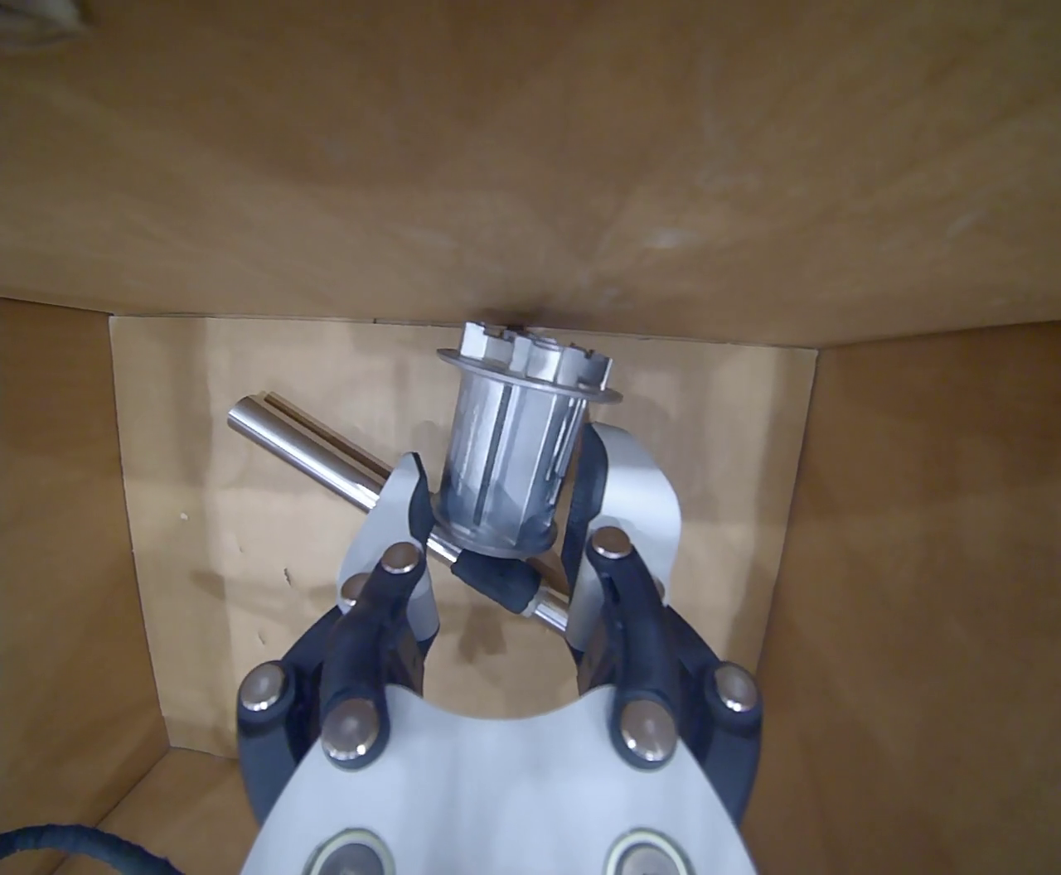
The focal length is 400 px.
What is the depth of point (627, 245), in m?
0.062
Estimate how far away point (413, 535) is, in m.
0.098
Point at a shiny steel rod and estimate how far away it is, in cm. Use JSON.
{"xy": [304, 437], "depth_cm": 15.4}
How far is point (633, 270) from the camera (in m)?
0.074
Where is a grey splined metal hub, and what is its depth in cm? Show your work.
Location: (516, 437)
Endpoints: (476, 554), (540, 337)
Apparent span = sqrt((540 - 476)^2 + (554 - 337)^2) = 226 px
Real span: about 6.5 cm
Depth = focal length * real span / apparent span = 400 * 6.5 / 226 = 11.5 cm
